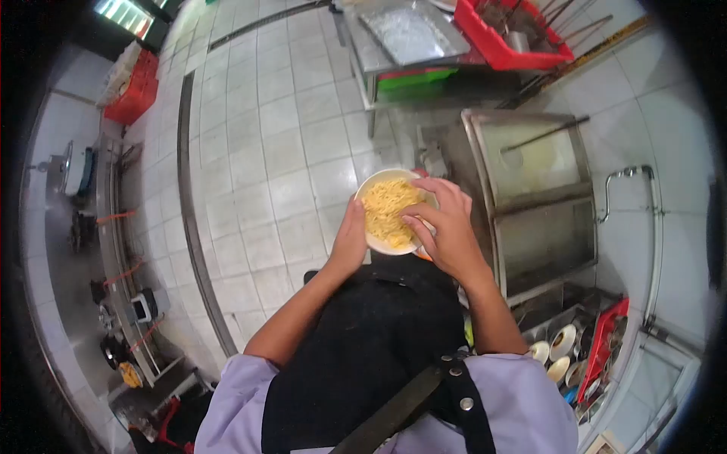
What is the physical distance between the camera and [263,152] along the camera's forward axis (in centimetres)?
146.2

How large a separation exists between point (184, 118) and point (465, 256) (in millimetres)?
2389

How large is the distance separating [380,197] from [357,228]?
0.243ft

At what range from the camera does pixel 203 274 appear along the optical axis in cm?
158.0

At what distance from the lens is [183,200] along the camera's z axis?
1503 millimetres

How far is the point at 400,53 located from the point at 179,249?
2108mm

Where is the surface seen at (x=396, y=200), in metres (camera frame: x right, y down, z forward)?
(0.051, -0.064, 0.419)

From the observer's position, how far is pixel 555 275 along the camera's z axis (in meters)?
0.854

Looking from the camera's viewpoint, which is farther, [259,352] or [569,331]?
[569,331]

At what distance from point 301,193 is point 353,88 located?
825 millimetres

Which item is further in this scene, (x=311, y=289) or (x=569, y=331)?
(x=569, y=331)

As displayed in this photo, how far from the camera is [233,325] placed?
1.599 meters

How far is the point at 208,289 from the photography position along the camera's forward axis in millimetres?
1594

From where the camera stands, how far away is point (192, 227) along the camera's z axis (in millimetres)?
1537

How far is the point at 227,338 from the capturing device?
1.645 meters

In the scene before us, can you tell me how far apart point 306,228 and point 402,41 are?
1233 mm

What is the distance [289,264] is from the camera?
1.537m

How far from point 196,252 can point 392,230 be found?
1.866 m

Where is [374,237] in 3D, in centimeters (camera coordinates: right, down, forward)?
(1.0, 0.2, 42.9)

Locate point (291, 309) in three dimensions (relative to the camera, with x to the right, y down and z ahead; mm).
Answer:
(-137, 129, 382)
